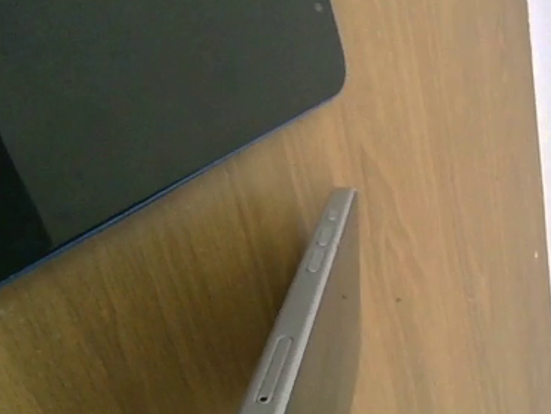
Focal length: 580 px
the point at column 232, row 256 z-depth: 7 in.
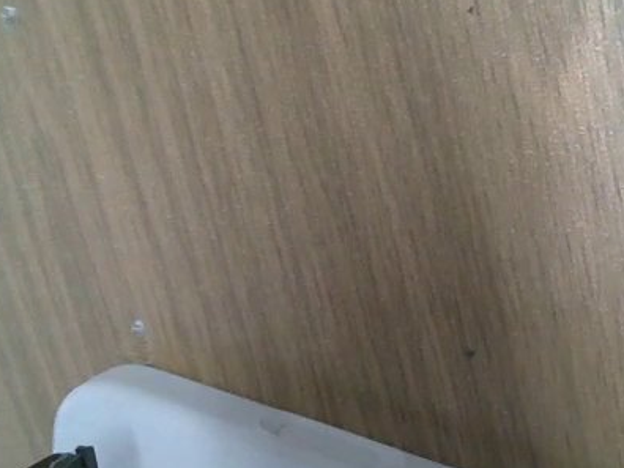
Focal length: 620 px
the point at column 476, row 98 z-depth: 4 in.
